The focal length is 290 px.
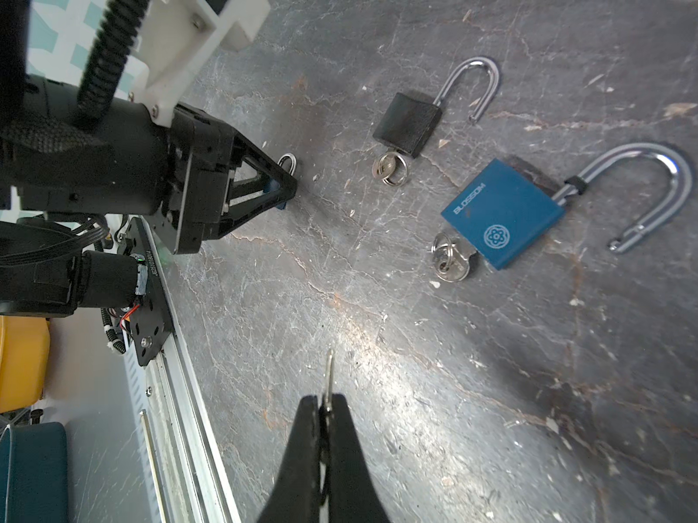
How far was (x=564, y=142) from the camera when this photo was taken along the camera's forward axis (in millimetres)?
141

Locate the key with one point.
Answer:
[329,387]

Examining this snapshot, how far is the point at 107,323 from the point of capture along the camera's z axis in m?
0.390

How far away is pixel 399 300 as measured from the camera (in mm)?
174

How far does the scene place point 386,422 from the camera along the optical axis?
16.9 cm

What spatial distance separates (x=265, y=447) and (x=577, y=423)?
0.189 metres

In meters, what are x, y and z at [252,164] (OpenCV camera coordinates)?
(-0.063, -0.059, 0.185)

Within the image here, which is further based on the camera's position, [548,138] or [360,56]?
[360,56]

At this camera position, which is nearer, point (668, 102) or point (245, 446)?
point (668, 102)

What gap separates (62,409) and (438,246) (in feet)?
2.198

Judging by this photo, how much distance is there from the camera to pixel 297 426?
0.079 m

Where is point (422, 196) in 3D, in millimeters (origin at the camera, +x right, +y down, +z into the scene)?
(42, -36, 175)

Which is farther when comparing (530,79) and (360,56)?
(360,56)

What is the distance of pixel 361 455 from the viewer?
0.071 meters

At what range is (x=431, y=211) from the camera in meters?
0.171

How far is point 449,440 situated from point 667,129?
0.153m

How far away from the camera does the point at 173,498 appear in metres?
0.266

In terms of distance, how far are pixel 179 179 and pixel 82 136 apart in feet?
0.138
